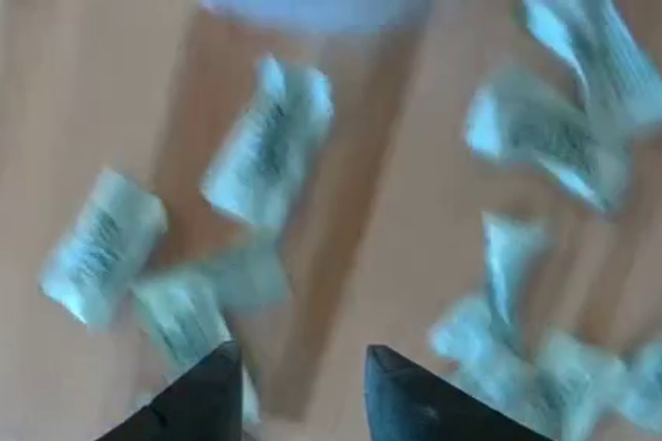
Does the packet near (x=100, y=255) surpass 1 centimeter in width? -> yes
